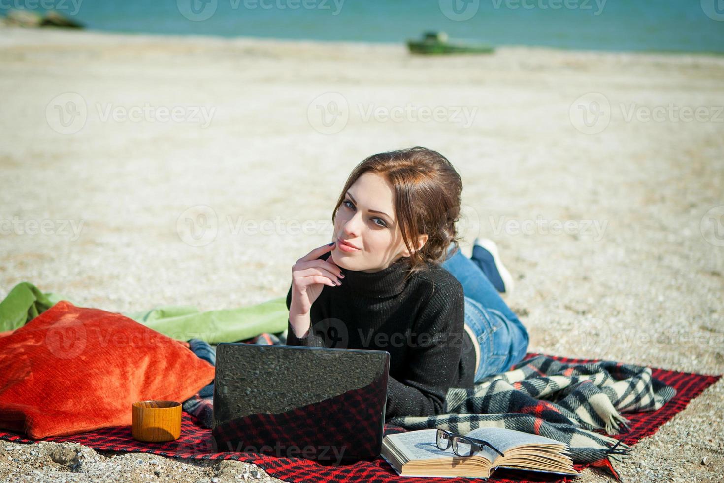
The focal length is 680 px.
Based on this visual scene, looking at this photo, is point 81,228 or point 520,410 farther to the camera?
point 81,228

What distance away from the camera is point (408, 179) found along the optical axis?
2.84 metres

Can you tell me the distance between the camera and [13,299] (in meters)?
4.08

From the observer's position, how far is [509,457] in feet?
8.73

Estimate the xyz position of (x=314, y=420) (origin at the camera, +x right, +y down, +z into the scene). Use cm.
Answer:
(-19, 70, 268)

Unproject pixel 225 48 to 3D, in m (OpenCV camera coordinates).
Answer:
(-6.74, -9.57, 33.78)

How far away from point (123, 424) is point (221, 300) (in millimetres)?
2691

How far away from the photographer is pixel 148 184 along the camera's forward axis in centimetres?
1014

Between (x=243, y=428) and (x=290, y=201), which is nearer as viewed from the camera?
(x=243, y=428)

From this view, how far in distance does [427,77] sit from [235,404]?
795 inches

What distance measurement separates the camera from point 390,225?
9.29 feet

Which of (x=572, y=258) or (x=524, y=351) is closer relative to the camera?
(x=524, y=351)

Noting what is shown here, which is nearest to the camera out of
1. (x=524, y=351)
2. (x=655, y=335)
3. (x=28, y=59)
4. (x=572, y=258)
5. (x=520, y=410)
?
(x=520, y=410)

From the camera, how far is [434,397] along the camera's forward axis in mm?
3039

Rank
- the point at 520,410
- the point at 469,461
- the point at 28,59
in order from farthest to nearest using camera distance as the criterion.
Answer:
the point at 28,59 > the point at 520,410 > the point at 469,461

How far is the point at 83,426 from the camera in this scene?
2938mm

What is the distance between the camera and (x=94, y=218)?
27.5 feet

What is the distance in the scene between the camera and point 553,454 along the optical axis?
273 centimetres

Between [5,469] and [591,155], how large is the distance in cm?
1152

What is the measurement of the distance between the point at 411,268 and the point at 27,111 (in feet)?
46.6

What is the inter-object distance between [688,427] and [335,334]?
1.88m

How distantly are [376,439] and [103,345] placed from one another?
141 centimetres

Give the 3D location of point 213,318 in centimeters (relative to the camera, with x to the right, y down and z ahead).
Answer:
(-92, 48, 425)
